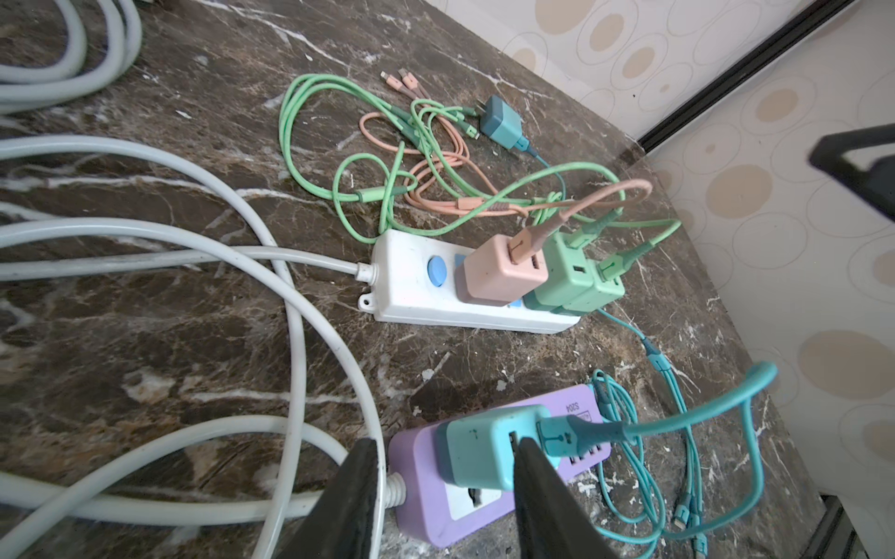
Query: After the gripper moves 1cm in its pointing direction, are the fingertips short of the point level with the plug @ [477, 441]? (Y/N)
Result: Y
Query: Could you check whether the white power strip @ [408, 299] is right or left of the gripper in this image?
Result: left
Query: Out of reach or not: with a 10cm straight-line reach from the fingertips, is the purple power strip @ [427, 522] out of reach? (Y/N)
Result: N
